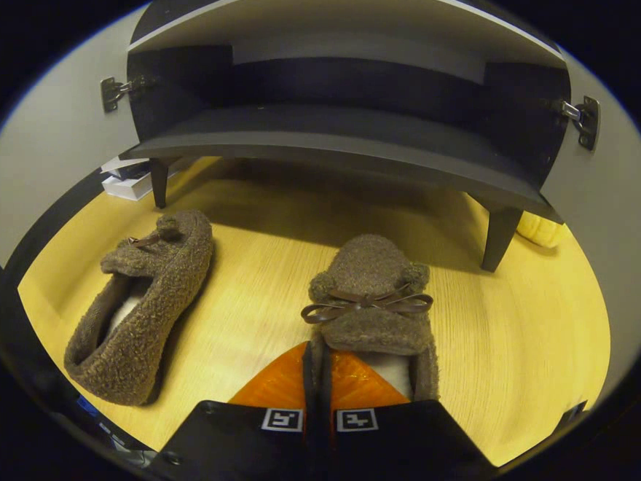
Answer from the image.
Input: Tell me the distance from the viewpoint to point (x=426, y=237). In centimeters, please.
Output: 26.0 centimeters
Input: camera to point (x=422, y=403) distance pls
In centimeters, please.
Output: 6.0 centimeters
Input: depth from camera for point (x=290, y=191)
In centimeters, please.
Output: 31.9 centimeters
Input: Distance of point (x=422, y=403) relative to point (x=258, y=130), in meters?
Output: 0.250 meters
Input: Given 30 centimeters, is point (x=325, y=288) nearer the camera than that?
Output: yes
